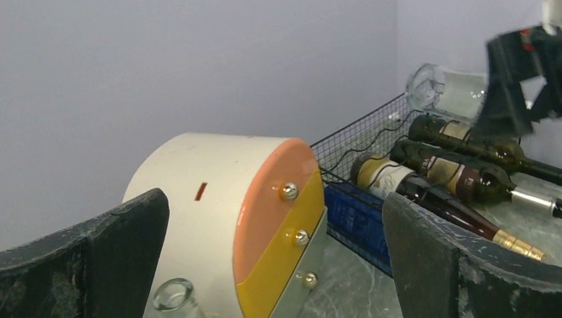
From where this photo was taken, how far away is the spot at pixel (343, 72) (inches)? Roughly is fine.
Maybe 32 inches.
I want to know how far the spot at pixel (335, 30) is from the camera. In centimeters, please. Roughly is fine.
It's roughly 76 centimeters from the lens.
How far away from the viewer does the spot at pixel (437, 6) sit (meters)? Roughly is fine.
The spot at pixel (437, 6) sits about 0.77 meters away.
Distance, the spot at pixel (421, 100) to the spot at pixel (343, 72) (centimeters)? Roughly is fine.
Roughly 18 centimeters in a straight line.
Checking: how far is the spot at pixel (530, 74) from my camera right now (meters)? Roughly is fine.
I'd estimate 0.35 meters.
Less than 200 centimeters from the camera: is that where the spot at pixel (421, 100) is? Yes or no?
yes
